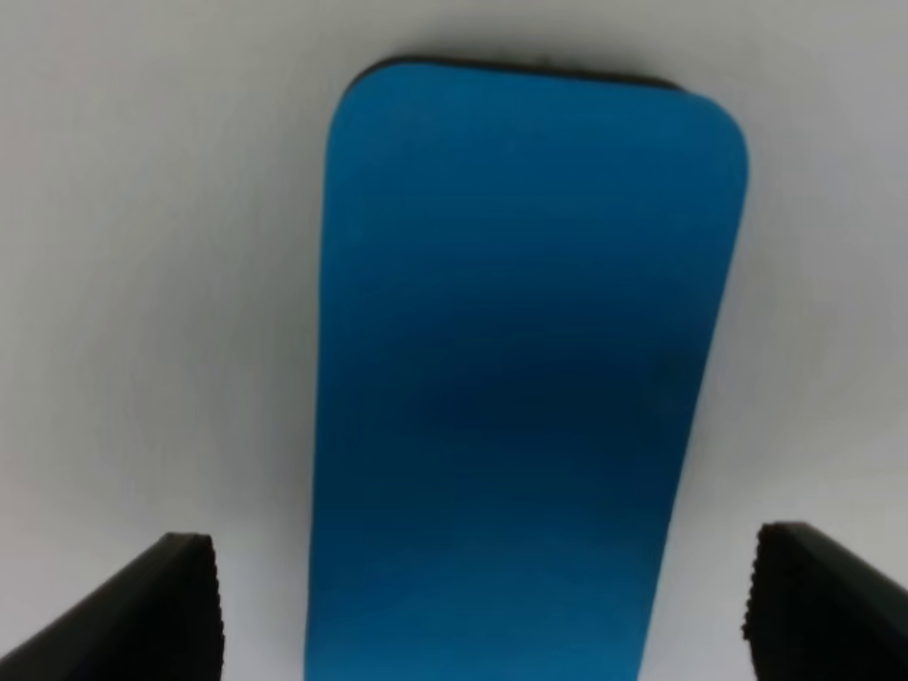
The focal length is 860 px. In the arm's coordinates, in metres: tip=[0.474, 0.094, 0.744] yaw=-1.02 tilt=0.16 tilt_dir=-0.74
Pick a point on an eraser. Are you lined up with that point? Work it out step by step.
Eraser: at (518, 369)
Where the gripper would land: (475, 526)
Offset right in the picture ≈ 0.006 m
Offset up in the picture ≈ 0.025 m
Picture right, in the arm's axes = (cos(yaw), sin(yaw)) = (cos(-1.02), sin(-1.02)) = (0.523, -0.852)
Picture up, in the arm's axes = (-sin(yaw), cos(yaw)) = (0.852, 0.523)
Move = offset right · picture right + offset up · picture up = 0.006 · (0.523, -0.852) + 0.025 · (0.852, 0.523) = (0.024, 0.008) m
Goal = tip + move = (0.474, 0.094) + (0.024, 0.008) = (0.498, 0.102) m
Distance to move = √(0.024² + 0.008²) = 0.025 m
Lined up (within 0.02 m)? 0.025 ≥ 0.02, so no
